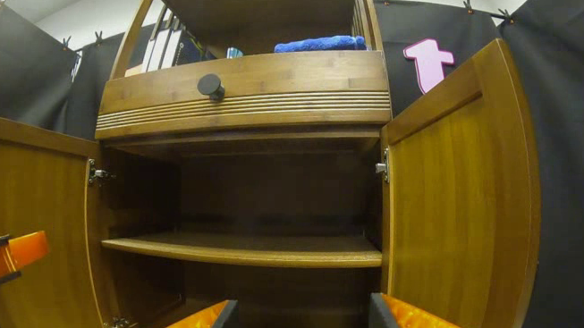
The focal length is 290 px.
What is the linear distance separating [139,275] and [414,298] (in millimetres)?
501

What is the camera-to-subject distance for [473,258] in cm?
15.8

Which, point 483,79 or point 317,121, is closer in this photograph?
point 483,79

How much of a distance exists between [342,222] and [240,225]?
23.6 centimetres

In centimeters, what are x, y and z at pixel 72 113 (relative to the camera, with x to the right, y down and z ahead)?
(-94.1, -26.4, 95.6)

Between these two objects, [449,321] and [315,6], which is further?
[315,6]

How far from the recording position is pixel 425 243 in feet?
0.793

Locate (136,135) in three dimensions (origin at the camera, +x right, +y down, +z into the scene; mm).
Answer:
(-262, -58, 433)

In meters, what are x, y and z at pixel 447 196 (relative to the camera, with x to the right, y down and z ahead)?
(0.125, 0.028, 0.205)

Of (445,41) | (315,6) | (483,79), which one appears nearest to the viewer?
(483,79)

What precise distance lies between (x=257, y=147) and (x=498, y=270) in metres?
0.448

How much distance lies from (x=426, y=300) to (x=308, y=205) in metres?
0.432

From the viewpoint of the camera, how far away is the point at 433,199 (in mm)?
232

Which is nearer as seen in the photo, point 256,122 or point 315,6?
point 256,122

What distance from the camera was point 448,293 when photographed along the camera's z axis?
18.2cm

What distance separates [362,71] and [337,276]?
1.705 ft

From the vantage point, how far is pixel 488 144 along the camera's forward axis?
0.149 m

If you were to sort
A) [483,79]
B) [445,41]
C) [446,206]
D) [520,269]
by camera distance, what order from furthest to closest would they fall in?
[445,41] > [446,206] > [483,79] > [520,269]

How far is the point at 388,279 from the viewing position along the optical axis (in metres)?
0.320

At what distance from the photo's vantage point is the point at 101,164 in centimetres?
42.3

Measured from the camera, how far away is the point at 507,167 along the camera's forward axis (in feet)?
0.426

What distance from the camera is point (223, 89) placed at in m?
0.416

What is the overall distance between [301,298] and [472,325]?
56.3cm
